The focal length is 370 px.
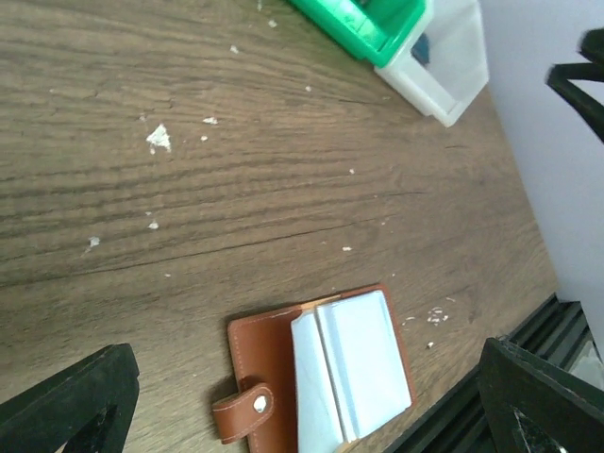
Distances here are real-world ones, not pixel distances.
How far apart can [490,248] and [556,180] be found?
270 millimetres

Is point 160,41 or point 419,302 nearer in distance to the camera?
point 160,41

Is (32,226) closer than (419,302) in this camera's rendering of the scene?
Yes

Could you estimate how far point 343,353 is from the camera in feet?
0.878

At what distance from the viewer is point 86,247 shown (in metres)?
0.191

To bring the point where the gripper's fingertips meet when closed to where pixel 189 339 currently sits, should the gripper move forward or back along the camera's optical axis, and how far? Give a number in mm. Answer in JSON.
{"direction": "forward", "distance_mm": 117}

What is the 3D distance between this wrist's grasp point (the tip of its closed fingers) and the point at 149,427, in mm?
139

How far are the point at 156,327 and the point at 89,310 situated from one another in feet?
0.115

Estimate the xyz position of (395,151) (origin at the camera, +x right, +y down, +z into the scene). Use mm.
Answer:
(98, -86, 404)

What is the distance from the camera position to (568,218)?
0.633 meters

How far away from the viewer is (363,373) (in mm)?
274

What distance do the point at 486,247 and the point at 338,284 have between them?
0.278 meters

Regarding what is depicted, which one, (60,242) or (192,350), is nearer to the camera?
(60,242)

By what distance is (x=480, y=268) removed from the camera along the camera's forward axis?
17.92 inches

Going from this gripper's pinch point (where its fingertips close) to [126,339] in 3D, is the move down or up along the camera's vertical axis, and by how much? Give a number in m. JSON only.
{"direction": "down", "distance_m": 0.023}

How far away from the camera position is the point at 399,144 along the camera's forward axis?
41.3cm

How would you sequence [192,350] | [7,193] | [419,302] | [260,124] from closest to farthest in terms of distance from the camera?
1. [7,193]
2. [192,350]
3. [260,124]
4. [419,302]

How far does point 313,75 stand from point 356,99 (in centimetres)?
5.7

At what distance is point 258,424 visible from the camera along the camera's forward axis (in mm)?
209

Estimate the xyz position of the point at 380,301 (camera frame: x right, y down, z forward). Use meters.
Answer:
(0.062, 0.060, 0.308)

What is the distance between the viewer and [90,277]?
0.620ft

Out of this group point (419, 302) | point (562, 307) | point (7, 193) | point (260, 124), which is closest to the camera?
point (7, 193)

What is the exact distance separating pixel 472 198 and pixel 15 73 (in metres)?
0.482

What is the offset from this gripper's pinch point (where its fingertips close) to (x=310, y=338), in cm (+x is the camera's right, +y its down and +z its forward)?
(0.3, 4.0, 15.9)

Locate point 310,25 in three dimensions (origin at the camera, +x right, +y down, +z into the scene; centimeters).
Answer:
(0.5, -20.5, 36.9)

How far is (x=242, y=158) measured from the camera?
0.889ft

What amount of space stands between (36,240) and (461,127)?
20.72 inches
